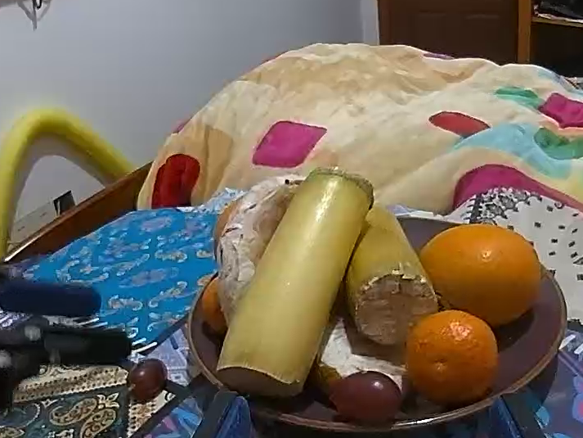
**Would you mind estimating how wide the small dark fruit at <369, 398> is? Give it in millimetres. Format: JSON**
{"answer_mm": 19}

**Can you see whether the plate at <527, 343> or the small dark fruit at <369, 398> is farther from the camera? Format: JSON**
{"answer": "plate"}

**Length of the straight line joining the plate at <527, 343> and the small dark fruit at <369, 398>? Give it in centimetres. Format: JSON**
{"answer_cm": 9.2}

